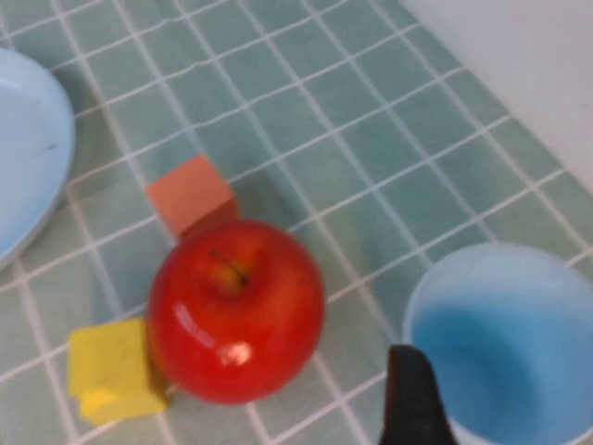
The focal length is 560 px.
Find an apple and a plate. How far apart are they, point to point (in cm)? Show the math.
Apple: at (237, 308), depth ≈ 24.7 cm
Plate: at (35, 110), depth ≈ 38.4 cm
Difference in the image plane ≈ 18.9 cm
Depth difference = 38.4 - 24.7 = 13.7 cm
Straight-line distance = √(difference in the image plane² + depth difference²) = √(18.9² + 13.7²) = 23.3 cm
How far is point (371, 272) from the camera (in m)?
0.33
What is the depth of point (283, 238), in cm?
27.9
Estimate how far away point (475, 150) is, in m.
0.38
